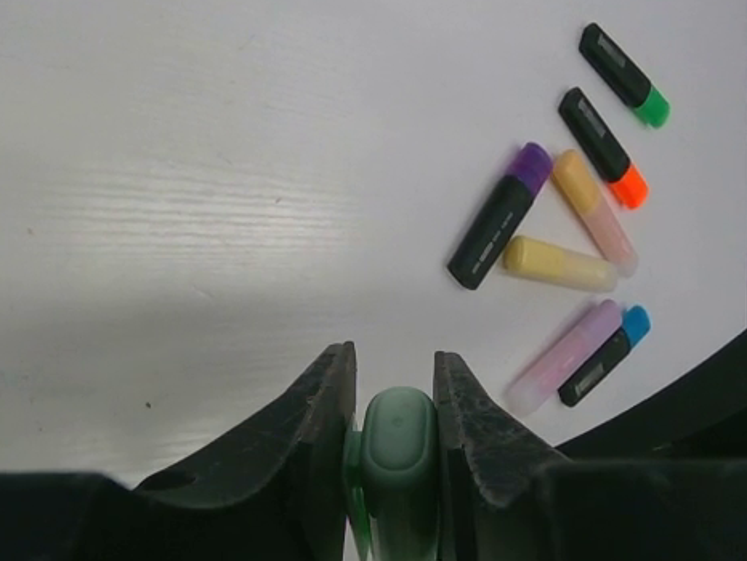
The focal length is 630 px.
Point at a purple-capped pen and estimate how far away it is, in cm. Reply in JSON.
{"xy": [508, 202], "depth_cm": 38.3}
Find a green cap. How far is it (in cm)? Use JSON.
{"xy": [656, 108], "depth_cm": 49.2}
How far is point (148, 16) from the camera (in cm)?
25.8
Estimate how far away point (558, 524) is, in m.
0.036
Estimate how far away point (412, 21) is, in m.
0.349
